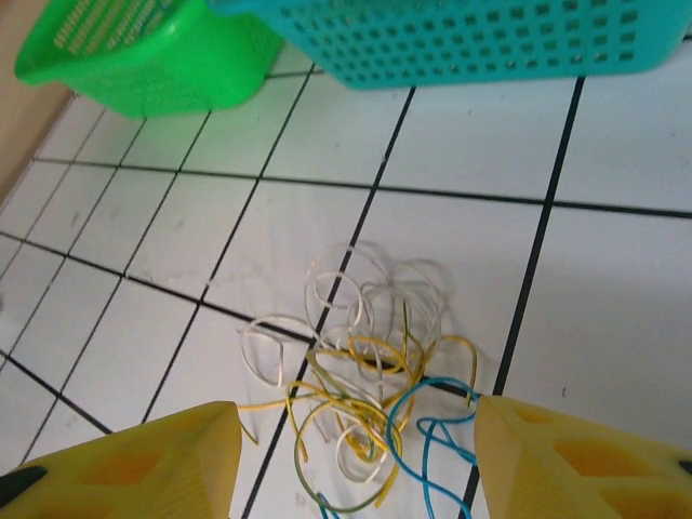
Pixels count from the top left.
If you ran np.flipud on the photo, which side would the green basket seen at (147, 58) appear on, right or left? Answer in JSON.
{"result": "left"}
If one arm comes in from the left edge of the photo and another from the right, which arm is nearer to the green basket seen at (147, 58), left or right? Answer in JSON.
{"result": "left"}
